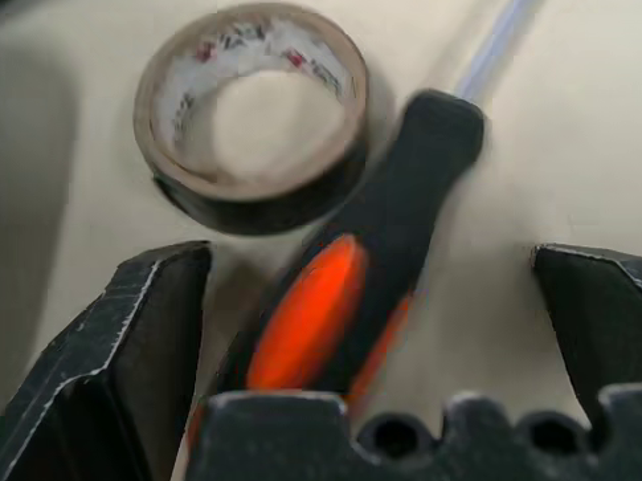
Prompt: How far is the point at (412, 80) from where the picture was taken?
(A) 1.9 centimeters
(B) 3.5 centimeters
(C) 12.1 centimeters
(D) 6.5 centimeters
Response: (C)

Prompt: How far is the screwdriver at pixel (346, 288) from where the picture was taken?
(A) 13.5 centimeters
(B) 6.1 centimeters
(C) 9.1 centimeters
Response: (C)

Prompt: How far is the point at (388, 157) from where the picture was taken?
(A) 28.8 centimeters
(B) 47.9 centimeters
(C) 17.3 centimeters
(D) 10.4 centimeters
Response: (D)

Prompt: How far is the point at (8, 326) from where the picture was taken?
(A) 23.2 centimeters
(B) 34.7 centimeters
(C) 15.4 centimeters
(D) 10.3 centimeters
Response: (D)

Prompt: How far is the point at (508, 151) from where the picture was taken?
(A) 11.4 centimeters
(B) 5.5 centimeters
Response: (A)

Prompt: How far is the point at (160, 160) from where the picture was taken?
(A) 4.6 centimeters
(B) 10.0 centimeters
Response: (B)

